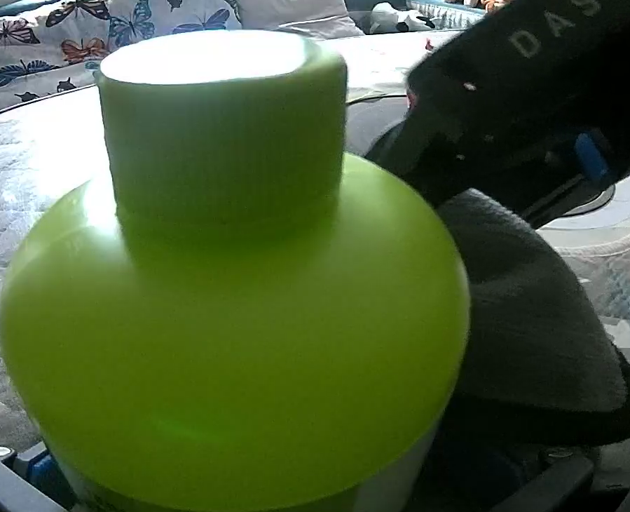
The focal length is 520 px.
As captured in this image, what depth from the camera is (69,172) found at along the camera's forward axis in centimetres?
31.3

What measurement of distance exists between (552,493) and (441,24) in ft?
9.54

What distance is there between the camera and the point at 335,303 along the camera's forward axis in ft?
0.21

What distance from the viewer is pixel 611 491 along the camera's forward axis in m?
0.08

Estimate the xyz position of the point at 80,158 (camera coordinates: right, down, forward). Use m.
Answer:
(-0.161, -0.070, 0.333)

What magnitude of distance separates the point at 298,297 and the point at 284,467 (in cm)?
2.1

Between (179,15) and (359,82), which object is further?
(179,15)

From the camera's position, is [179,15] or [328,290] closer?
[328,290]

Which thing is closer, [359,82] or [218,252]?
[218,252]

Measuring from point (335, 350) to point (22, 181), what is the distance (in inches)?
12.52

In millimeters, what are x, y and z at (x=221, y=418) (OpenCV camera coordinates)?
(-11, 19, 59)

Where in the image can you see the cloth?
[535, 322]

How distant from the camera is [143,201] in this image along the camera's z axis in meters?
0.06

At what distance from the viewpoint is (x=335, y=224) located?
0.224ft

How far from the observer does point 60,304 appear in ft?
0.21

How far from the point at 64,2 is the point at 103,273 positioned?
197.6cm

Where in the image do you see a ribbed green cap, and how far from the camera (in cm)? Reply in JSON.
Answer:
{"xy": [224, 139], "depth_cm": 5.7}

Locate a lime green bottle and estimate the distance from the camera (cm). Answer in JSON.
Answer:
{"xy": [233, 308], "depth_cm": 6.1}

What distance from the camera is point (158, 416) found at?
5.9cm

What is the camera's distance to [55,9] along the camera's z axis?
1.56 m
